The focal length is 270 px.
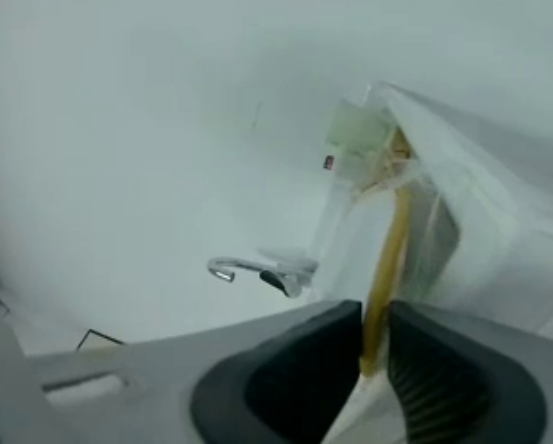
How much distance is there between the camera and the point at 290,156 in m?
0.602

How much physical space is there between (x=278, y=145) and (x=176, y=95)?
0.260 metres

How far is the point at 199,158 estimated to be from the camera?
66.5 centimetres

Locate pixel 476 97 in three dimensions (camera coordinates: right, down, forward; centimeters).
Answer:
(40.3, -25.4, 41.2)

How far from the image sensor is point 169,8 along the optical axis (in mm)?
485

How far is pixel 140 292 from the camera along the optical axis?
1.055 m

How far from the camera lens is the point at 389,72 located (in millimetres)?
442

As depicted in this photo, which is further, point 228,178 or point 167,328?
point 167,328

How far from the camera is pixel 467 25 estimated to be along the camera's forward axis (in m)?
0.341

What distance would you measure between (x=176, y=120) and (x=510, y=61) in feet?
2.508

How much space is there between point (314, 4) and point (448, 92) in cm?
32.7

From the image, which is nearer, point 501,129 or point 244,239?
point 501,129

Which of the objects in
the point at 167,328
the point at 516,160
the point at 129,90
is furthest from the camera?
the point at 167,328

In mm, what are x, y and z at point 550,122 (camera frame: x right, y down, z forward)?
(618, -212, 380)

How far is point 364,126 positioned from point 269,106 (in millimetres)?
228

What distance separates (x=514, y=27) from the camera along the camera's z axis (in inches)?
12.00

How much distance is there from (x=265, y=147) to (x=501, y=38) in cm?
56.9

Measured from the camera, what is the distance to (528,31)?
0.971 feet

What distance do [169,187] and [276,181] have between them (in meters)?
0.296

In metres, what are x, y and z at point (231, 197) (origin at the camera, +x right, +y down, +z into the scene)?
(-0.112, -0.058, 0.705)

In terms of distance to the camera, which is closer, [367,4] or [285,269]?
[367,4]

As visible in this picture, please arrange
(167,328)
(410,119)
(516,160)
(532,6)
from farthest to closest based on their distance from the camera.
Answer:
(167,328), (516,160), (532,6), (410,119)

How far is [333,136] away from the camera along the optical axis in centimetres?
44.2
